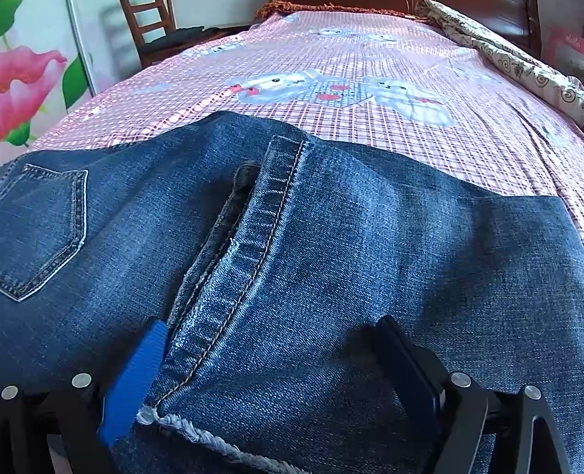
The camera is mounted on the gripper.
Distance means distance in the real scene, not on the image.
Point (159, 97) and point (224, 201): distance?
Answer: 28.6 cm
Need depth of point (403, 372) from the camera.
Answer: 7.9 cm
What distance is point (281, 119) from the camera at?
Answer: 25.4 cm
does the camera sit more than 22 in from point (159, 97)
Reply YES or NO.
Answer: NO
